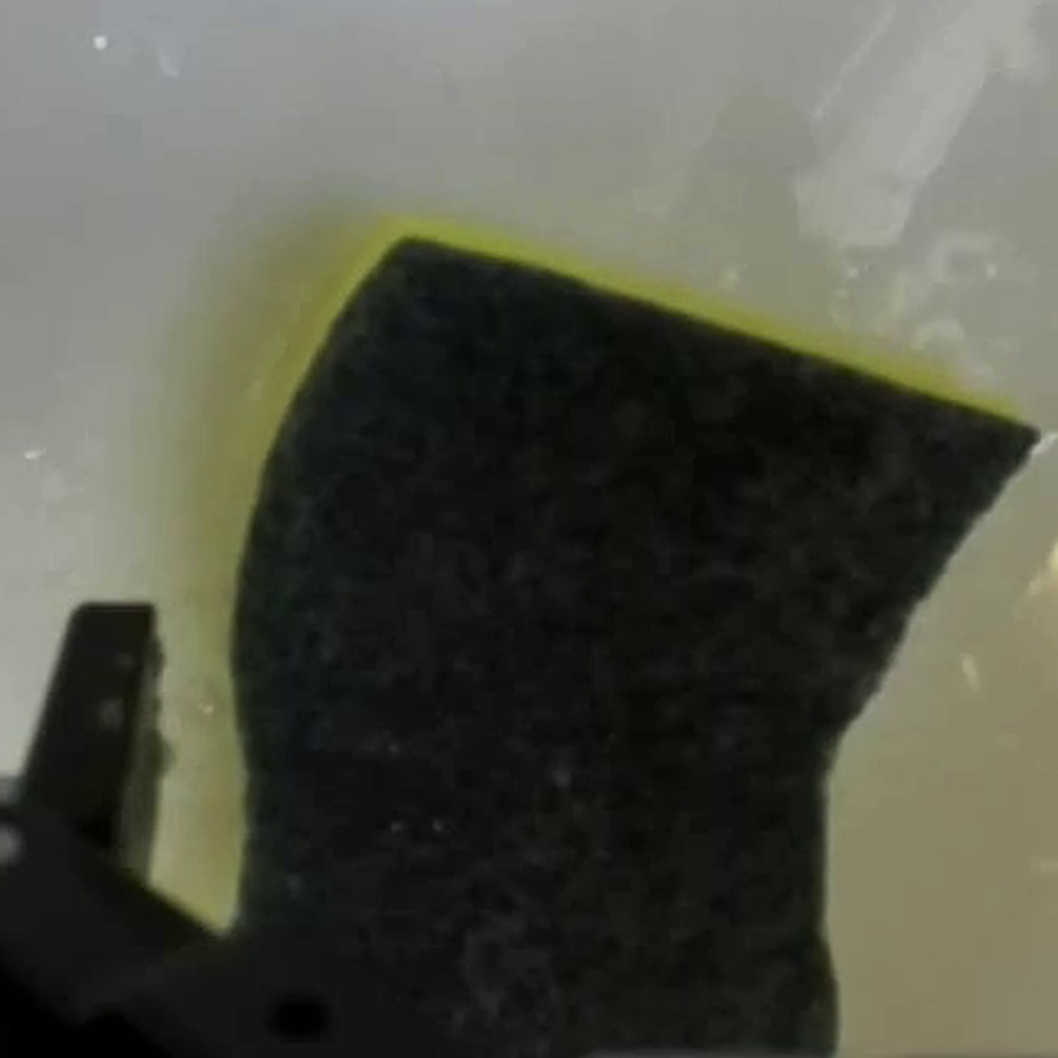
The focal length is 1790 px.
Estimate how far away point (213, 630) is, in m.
0.205
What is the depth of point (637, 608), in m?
0.202
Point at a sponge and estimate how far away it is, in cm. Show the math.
Location: (610, 518)
Edges: (241, 560), (830, 759)
Size in the image = √((830 − 241)² + (759 − 560)²) = 622 px
Real size ≈ 7.3 cm
Depth = focal length × real size / size in the image = 1790 × 7.3 / 622 = 21.0 cm
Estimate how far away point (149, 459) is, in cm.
20.0
